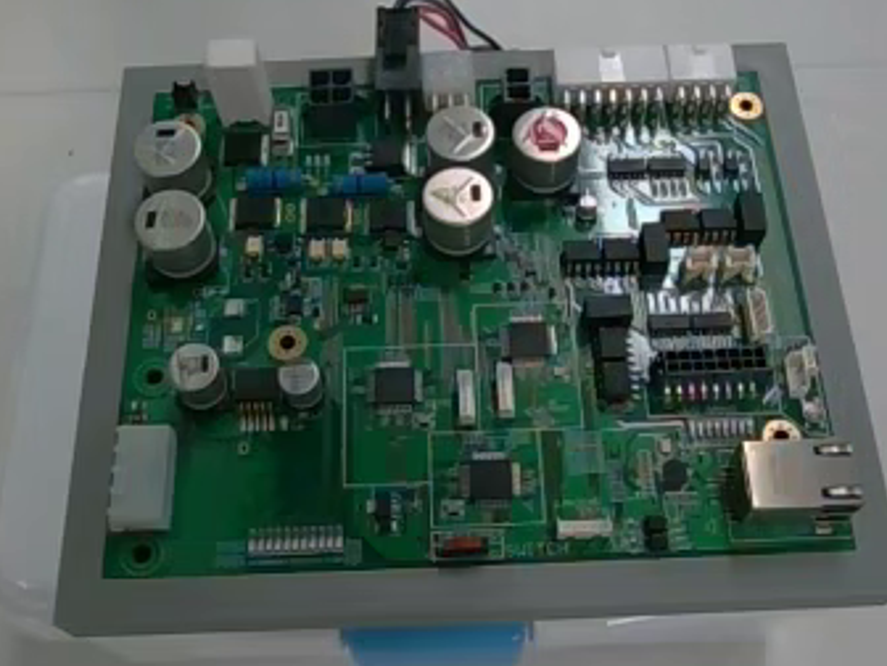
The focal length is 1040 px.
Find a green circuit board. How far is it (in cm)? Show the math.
Position in the image: (547, 387)
Opposite edges: (131, 327), (804, 301)
Span in pixels = sqrt((804 - 131)**2 + (327 - 301)**2) = 674 px
True span ~ 16.9 cm
Distance from the camera = focal length * true span / span in pixels = 1040 * 16.9 / 674 = 26.1 cm
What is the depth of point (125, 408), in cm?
25.1
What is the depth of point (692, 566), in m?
0.234
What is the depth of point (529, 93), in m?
0.274
